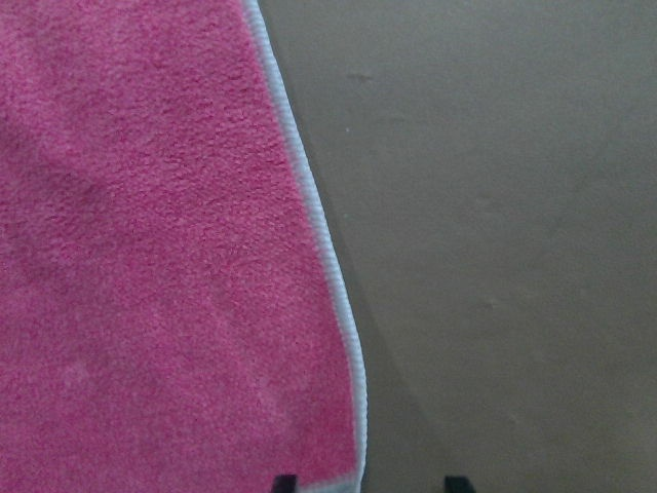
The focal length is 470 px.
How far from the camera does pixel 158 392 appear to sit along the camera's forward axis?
0.186 metres

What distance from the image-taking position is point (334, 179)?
17.5cm

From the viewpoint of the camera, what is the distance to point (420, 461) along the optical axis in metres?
0.170

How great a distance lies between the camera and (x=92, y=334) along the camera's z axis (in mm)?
191

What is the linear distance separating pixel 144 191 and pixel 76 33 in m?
0.070

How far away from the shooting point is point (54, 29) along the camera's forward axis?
19.1 centimetres

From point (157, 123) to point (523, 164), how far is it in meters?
0.136

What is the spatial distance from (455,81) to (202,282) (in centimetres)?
11.9

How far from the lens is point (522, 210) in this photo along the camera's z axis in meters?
0.164

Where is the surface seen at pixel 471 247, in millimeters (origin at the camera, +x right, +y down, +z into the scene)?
(50, 1, 167)

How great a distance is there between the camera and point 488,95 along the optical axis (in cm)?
16.5

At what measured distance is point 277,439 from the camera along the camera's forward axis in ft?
0.582

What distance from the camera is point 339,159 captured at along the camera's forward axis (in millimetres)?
175

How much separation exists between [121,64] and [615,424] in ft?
0.731

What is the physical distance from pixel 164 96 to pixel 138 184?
3.6 cm

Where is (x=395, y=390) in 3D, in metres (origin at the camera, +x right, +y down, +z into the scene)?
(0.024, 0.053, 0.171)

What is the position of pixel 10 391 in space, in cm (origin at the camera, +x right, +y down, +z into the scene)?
(-13.3, 6.1, 19.8)

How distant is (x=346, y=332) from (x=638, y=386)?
3.89 inches

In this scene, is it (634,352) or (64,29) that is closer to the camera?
(634,352)

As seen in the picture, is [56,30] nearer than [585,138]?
No

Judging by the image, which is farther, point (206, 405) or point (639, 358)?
point (206, 405)
